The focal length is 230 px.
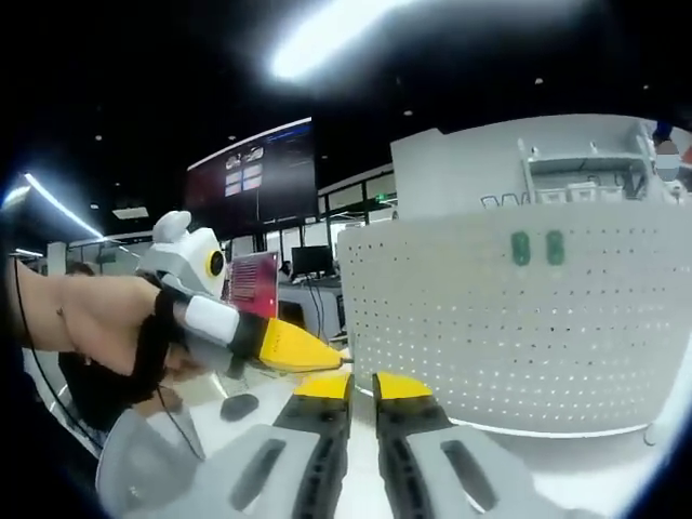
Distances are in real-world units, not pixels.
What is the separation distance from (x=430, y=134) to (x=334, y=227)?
2.887 meters

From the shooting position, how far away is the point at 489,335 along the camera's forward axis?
28.4 cm

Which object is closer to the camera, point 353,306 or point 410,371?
point 410,371

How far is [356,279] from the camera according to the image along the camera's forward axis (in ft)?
1.484

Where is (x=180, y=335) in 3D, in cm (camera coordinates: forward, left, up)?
(10.7, 11.4, -4.5)

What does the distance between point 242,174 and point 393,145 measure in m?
2.905

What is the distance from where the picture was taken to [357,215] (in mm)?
4455

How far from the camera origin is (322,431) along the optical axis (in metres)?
0.055

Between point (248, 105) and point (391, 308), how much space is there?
2.807 metres

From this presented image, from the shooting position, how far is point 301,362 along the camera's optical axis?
12.2cm

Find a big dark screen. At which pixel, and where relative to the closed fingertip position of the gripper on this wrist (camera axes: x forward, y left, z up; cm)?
(251, 177), offset (52.6, 36.7, 34.3)

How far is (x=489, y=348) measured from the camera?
0.931ft

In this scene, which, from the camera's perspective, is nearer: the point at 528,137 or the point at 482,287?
the point at 482,287

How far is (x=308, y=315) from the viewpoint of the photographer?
2.657 m

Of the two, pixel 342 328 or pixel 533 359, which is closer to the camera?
pixel 533 359

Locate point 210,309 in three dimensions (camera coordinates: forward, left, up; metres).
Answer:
(0.109, 0.085, -0.025)

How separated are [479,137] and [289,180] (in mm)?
2701

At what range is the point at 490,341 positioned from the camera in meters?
0.282
